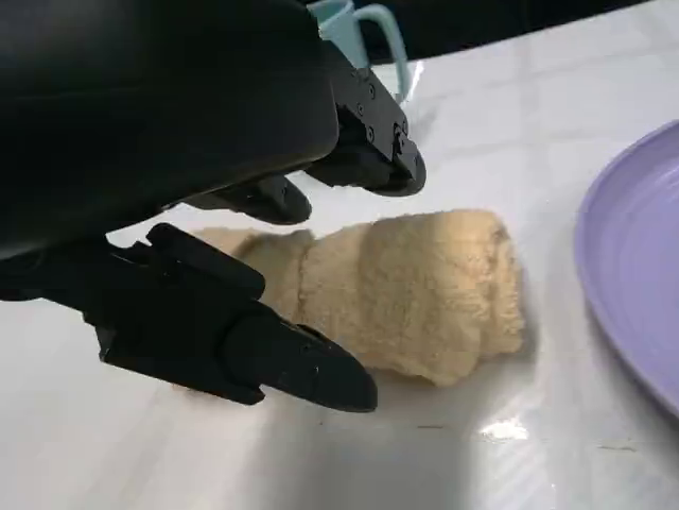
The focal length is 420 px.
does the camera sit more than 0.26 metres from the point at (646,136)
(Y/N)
N.

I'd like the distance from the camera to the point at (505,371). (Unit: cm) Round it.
Its depth is about 16 centimetres.

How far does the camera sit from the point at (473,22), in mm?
Roughly 600 millimetres.

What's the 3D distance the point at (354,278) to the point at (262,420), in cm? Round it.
About 8 centimetres.

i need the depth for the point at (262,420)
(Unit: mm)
192 millimetres, roughly.

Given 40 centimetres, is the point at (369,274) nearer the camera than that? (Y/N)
Y.

